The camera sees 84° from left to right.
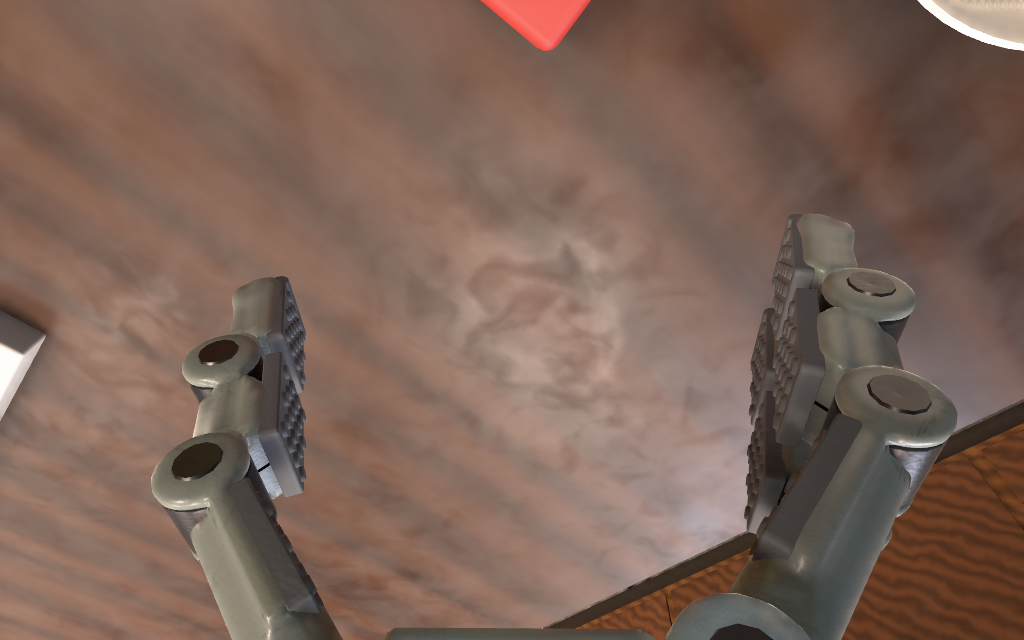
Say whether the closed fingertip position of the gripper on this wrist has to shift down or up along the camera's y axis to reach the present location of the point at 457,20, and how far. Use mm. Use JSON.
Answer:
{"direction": "up", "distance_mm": 109}

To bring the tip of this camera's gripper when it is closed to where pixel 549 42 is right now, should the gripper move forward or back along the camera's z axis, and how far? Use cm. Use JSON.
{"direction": "forward", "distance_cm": 4.0}

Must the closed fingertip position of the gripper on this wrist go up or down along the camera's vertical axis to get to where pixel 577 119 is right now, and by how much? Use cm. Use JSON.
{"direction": "up", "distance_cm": 7.9}

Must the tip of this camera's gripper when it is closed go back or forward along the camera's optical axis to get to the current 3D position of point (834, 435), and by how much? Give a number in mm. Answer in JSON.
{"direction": "back", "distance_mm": 69}

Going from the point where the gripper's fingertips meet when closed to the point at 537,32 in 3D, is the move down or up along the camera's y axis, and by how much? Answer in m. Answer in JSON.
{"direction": "up", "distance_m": 0.087}

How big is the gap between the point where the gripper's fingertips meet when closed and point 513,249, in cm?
13.3

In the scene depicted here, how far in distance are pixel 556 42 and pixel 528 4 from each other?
0.048 feet

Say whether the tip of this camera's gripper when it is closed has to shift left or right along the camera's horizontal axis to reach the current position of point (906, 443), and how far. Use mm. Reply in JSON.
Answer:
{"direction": "right", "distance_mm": 49}

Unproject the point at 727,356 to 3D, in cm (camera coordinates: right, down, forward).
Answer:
(11.7, 2.0, 31.1)

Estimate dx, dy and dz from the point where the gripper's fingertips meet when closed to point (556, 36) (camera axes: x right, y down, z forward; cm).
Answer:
(1.0, -8.6, 3.9)

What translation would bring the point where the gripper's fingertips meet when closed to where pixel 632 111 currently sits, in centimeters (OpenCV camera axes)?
(4.6, -8.1, 9.0)

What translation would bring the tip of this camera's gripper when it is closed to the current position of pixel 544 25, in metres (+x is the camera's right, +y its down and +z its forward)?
(0.006, -0.089, 0.036)

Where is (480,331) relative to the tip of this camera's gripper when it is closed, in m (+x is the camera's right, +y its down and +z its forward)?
(-0.021, 0.011, 0.161)

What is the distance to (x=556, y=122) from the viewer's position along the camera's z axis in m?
0.24

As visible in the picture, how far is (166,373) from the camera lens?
33.3 cm

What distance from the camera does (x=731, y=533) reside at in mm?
406

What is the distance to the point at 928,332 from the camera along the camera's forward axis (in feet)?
0.97

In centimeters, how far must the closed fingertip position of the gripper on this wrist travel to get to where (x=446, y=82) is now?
12.9

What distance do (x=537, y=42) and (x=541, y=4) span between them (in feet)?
0.04

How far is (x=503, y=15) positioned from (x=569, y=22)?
2.1 cm
